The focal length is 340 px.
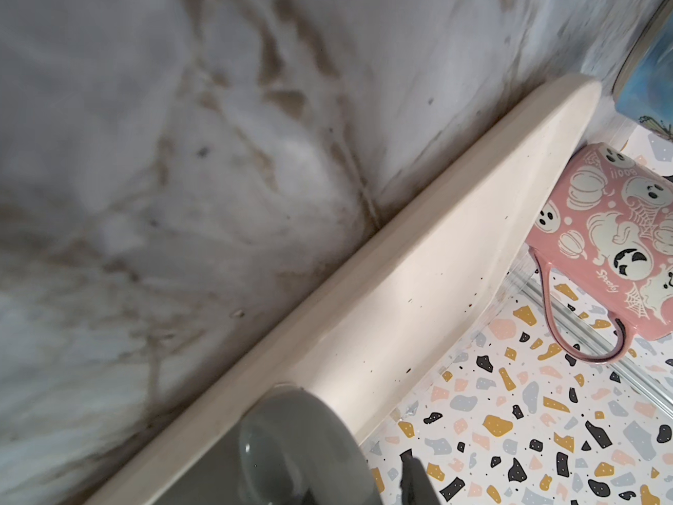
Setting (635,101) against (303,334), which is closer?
(303,334)

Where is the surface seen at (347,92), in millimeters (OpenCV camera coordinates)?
(2, -28, 68)

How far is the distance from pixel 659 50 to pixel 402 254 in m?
0.17

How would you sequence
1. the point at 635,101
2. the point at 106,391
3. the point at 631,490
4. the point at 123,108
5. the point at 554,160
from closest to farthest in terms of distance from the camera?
1. the point at 123,108
2. the point at 106,391
3. the point at 554,160
4. the point at 635,101
5. the point at 631,490

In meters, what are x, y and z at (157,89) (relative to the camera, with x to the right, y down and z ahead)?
(-0.022, -0.019, 0.048)

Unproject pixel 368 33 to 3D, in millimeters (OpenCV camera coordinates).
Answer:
(6, -35, 63)

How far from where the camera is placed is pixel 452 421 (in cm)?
72.7

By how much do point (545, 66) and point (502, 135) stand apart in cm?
3.6

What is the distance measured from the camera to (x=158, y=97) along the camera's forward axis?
0.161 feet

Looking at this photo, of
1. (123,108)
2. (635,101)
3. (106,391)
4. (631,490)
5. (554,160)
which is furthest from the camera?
(631,490)

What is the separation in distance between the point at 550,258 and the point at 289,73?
26.1 cm

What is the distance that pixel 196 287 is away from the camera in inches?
2.90

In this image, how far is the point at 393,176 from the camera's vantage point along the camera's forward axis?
0.10 m

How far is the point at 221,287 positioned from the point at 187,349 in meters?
0.02

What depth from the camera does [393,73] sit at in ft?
0.24

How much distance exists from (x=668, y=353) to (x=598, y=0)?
753 millimetres

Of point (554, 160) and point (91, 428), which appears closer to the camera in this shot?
point (91, 428)

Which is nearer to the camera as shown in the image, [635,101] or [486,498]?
[635,101]

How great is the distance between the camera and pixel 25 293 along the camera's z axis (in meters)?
0.05

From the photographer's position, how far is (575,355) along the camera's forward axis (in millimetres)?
239

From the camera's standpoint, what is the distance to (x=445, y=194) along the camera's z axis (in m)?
0.10

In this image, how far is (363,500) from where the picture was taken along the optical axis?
7.1 cm

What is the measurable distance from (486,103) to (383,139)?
4.4 centimetres
